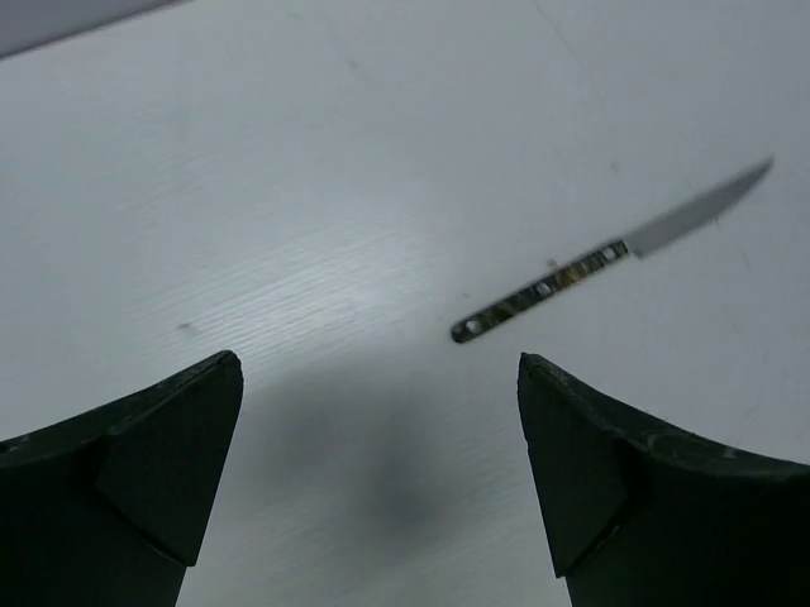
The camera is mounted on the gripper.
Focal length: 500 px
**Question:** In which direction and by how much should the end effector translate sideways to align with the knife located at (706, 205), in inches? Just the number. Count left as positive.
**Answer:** -7.8

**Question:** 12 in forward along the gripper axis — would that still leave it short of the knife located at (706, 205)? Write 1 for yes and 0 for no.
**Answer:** 0

